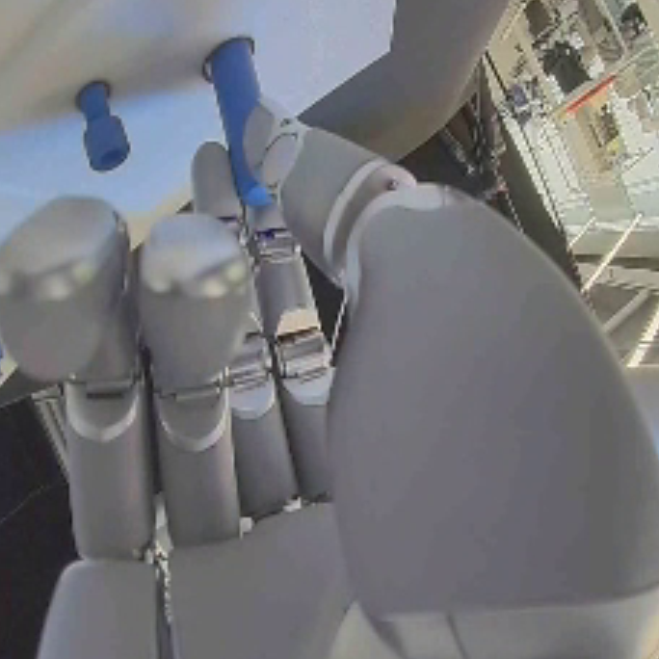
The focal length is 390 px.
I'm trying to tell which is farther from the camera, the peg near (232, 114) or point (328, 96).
point (328, 96)
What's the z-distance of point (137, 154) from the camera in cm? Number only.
14.6
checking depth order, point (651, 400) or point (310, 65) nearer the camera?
point (310, 65)
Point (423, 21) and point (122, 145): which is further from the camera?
point (423, 21)
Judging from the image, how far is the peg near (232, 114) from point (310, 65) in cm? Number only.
7.7
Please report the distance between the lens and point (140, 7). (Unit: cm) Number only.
8.5
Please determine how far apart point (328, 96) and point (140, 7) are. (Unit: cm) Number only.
15.6
